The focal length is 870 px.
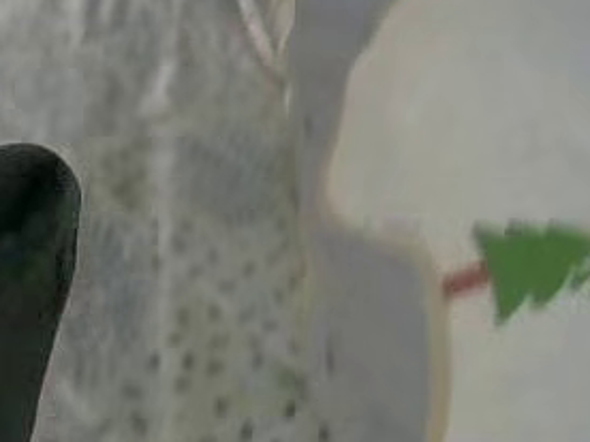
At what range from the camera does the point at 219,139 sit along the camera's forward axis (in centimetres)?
53.0

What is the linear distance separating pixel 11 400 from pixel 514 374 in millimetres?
211

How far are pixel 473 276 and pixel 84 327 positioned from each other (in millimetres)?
169

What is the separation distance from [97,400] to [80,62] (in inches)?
10.81

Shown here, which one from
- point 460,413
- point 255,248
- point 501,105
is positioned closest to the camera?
point 460,413

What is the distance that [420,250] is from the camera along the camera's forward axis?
0.324 m

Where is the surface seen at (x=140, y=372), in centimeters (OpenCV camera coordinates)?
(-6.3, 6.2, 36.5)

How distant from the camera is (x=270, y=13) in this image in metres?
0.692

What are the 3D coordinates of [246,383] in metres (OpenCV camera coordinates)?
(-0.020, 0.069, 0.379)

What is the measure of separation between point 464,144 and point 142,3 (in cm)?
38.4

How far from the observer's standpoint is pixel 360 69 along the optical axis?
425mm

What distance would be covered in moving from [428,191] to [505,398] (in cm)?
9.7

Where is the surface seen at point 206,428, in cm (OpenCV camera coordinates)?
(-3.5, 8.1, 35.3)

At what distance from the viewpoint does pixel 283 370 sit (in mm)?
391

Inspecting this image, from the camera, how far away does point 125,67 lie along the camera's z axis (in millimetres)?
566

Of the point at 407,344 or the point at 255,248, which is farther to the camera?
the point at 255,248

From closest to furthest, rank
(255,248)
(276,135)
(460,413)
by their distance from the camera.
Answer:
(460,413) < (255,248) < (276,135)

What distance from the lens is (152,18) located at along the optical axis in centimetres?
63.7

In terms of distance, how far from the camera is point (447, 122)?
356 mm

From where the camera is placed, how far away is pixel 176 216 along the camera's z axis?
1.497 ft

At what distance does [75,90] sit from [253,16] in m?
0.213
